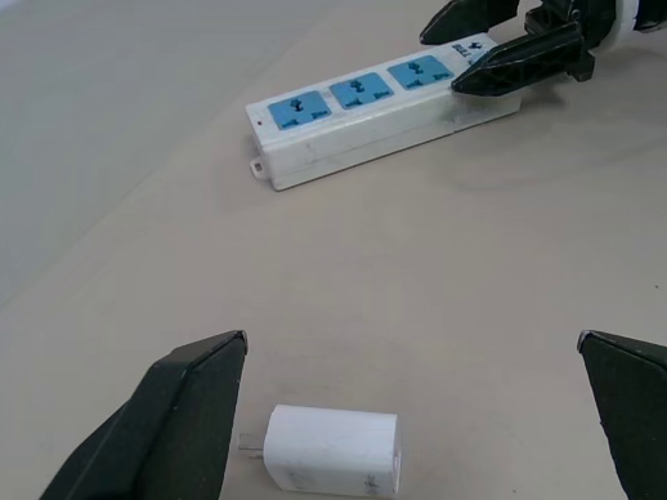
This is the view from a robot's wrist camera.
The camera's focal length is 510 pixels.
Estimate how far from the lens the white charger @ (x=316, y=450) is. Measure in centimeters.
~17.9 centimeters.

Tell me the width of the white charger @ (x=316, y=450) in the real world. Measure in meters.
~0.033 meters.

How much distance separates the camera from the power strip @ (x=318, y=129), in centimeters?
~29.6 centimeters.

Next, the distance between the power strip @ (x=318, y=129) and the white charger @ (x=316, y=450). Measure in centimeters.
~19.5 centimeters.

